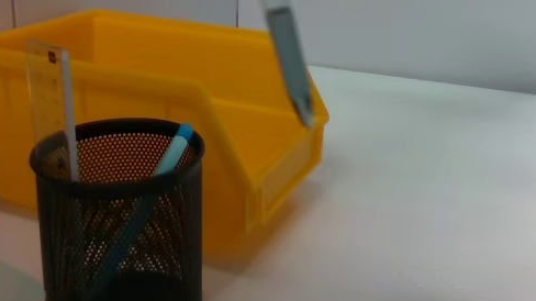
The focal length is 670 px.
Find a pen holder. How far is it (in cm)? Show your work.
Position in the image: (151, 286)
Opposite edges: (40, 221), (200, 221)
Apparent size = 200 - 40 = 160 px
Physical size: about 7.5 cm
Distance = focal length * physical size / apparent size = 670 * 7.5 / 160 = 31.4 cm
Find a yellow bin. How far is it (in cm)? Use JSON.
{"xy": [236, 116], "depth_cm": 53.6}
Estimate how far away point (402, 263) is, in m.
0.436
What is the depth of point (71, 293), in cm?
31.6
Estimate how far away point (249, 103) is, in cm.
53.3
